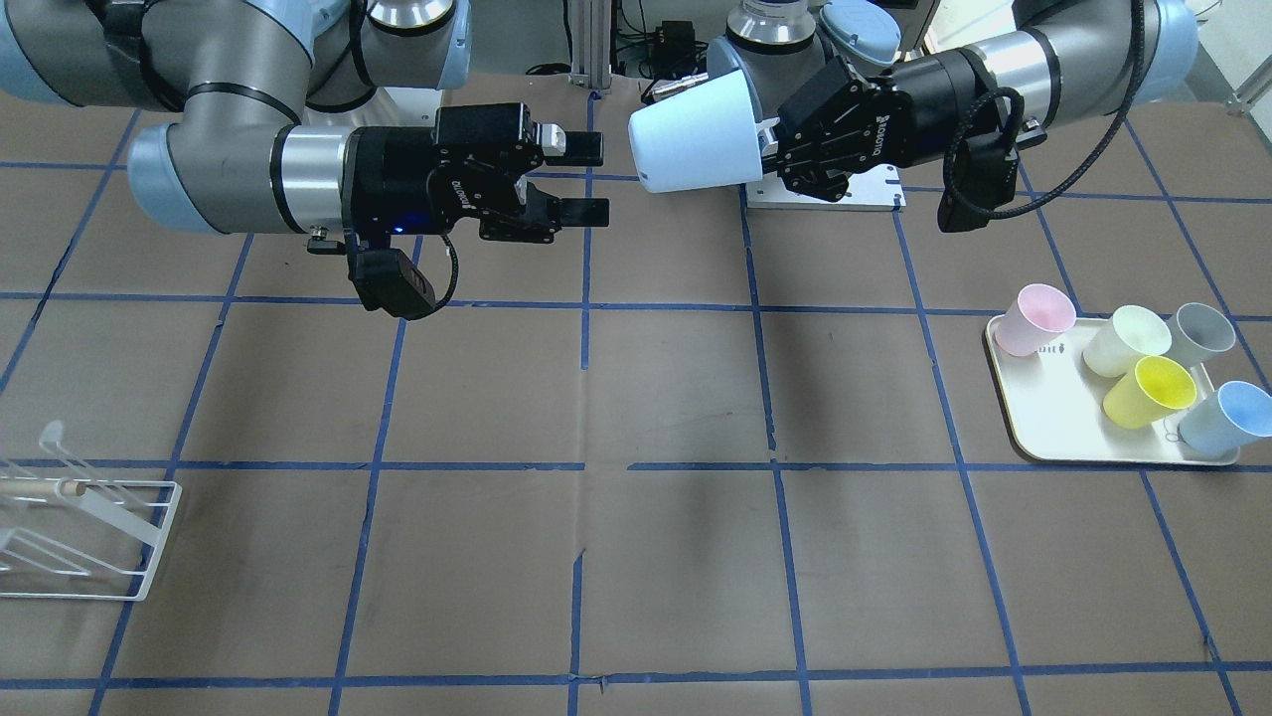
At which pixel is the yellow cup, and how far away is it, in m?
(1157, 387), 0.892 m
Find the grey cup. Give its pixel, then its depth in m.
(1197, 332), 0.930 m
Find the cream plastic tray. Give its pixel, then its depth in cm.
(1052, 401), 92.6 cm
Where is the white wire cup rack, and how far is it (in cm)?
(72, 529), 78.2 cm
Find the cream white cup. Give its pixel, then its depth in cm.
(1116, 344), 89.6 cm
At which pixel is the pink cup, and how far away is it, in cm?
(1039, 313), 94.3 cm
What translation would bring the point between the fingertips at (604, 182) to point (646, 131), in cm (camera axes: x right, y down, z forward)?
3.0, -3.0, -2.1
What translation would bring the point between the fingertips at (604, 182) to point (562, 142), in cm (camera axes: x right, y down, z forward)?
-2.4, -1.1, -5.4
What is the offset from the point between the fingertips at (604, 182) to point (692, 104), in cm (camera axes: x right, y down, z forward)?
6.1, -4.5, -2.9
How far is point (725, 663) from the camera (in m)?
0.748
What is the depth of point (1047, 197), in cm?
111.3
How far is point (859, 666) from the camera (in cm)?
75.0
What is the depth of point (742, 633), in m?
0.764
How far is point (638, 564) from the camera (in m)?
0.797
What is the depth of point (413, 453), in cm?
84.9
